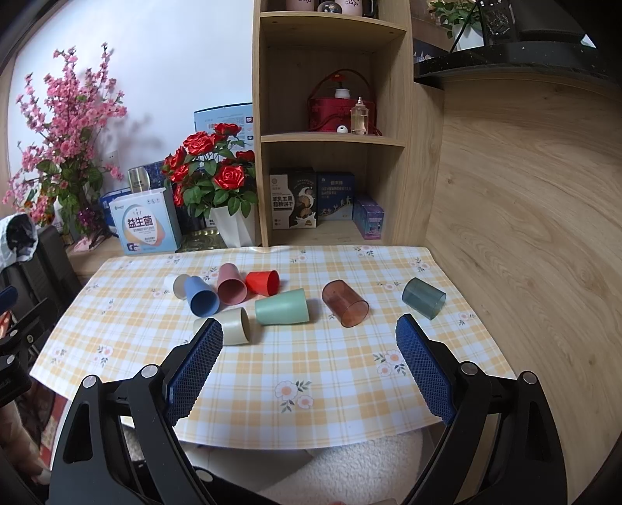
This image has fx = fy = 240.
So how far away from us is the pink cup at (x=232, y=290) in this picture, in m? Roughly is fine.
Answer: about 0.57 m
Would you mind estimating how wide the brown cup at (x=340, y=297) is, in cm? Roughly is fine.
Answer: about 6 cm
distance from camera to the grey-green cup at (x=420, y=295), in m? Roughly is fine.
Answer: about 0.50 m
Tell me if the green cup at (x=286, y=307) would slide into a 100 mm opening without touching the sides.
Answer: yes
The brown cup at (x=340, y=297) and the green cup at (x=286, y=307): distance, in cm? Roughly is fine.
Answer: about 11 cm
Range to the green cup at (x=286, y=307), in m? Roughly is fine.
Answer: about 0.47 m
